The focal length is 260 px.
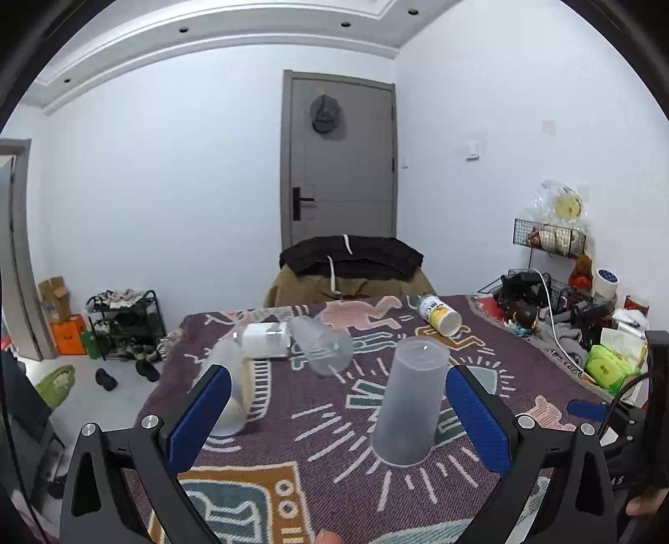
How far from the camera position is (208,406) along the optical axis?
82 mm

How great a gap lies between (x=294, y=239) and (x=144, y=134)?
4.722 ft

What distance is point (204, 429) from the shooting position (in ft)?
0.250

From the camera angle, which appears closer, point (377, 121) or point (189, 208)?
point (189, 208)

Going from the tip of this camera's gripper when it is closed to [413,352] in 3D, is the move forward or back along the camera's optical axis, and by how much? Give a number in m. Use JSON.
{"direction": "forward", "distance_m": 0.109}

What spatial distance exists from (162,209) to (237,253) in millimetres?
668

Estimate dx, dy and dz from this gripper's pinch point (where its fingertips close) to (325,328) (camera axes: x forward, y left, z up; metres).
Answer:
(0.302, 0.018, -0.029)

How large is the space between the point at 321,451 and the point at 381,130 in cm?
203.4

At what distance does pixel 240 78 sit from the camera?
1273mm

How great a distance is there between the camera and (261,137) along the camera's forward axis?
1487 millimetres

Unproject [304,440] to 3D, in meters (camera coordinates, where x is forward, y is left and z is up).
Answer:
(0.295, 0.042, -0.196)

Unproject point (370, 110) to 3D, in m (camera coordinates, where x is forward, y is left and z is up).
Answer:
(1.600, -0.254, 1.365)

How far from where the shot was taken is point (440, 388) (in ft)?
0.756

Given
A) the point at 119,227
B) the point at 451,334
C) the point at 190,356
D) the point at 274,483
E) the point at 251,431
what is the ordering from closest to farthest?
the point at 274,483 → the point at 251,431 → the point at 190,356 → the point at 451,334 → the point at 119,227

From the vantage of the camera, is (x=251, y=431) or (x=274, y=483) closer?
(x=274, y=483)

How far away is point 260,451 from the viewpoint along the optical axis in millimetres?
271

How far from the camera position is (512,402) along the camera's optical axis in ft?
1.051

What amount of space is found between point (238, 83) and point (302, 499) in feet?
6.918

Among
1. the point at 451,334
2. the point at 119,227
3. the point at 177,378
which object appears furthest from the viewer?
the point at 119,227

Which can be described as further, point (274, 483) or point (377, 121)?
point (377, 121)

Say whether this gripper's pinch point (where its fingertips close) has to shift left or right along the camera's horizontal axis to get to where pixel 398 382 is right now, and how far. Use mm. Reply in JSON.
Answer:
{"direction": "right", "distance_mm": 60}

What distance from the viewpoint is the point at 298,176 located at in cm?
165.0

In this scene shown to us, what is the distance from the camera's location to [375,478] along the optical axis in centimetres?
23.7

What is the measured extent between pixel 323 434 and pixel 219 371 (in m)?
0.264

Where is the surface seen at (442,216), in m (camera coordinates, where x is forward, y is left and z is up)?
(1.390, -0.622, 0.439)

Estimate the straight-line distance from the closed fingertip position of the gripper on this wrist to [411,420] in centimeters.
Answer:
16.4

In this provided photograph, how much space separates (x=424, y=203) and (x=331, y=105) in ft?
3.097
